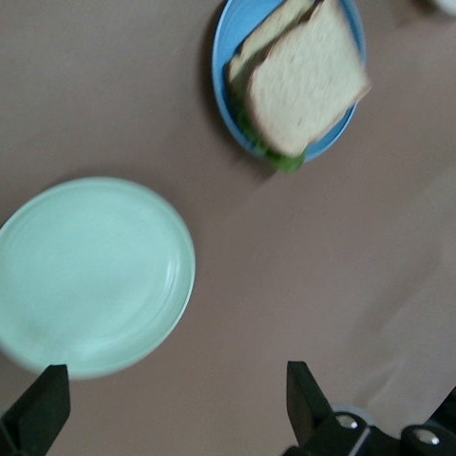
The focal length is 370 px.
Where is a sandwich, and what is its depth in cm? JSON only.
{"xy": [296, 75], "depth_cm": 35.0}
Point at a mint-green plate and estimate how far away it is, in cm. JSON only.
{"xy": [87, 277], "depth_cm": 36.9}
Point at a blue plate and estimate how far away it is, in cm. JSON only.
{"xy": [241, 14], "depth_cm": 37.2}
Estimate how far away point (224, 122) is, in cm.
39.9
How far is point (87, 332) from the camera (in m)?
0.381
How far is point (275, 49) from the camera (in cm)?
33.7
